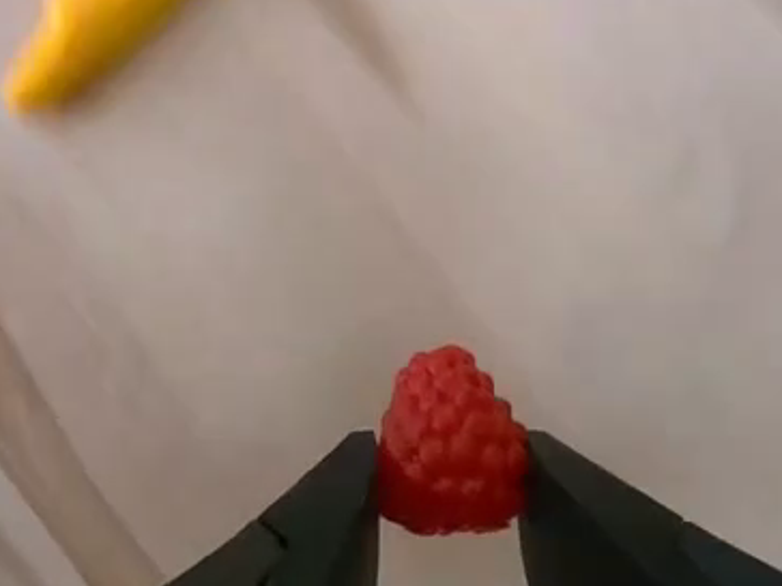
Operator: the move, not forward, that aims the claw at the red raspberry at (450,449)? Use meters.
Robot: I'd say 0.002 m left and 0.009 m up.
Operator: Compute the depth of the red raspberry at (450,449) in camera coordinates. Use meters.
Robot: It's about 0.096 m away.
